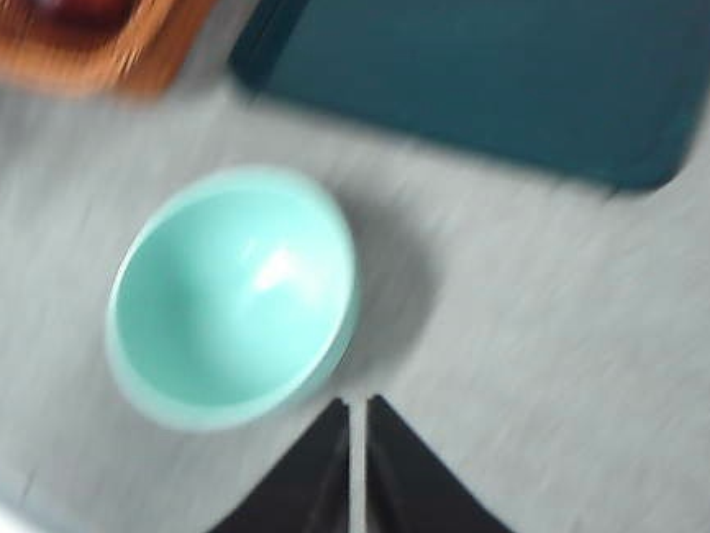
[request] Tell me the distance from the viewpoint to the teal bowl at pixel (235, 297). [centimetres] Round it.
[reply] Roughly 39 centimetres from the viewpoint.
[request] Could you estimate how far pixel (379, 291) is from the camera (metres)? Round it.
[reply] Pixel (379, 291) sits about 0.37 metres away.
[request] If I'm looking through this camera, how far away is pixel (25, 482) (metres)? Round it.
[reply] Pixel (25, 482) sits about 0.39 metres away.
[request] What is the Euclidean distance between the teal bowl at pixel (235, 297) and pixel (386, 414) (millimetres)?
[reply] Straight line: 281 millimetres.
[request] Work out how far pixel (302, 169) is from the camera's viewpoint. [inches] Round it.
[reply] Approximately 16 inches.
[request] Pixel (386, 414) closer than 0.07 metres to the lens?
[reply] no
